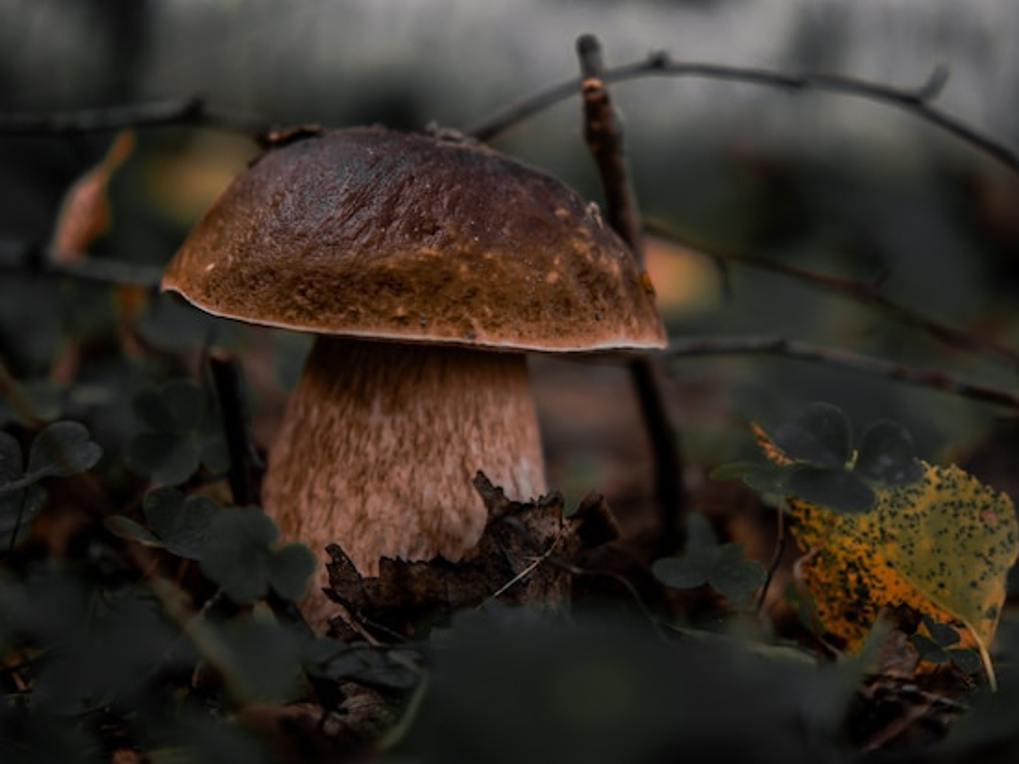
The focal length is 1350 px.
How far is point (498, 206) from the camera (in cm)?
23.3
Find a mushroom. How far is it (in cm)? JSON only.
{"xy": [409, 324], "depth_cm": 22.2}
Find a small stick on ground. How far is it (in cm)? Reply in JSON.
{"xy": [633, 234], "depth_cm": 27.3}
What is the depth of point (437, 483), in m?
0.25
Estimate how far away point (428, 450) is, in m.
0.26
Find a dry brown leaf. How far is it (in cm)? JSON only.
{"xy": [481, 566], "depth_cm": 22.7}
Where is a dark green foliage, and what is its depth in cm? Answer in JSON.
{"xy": [831, 461], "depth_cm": 22.1}
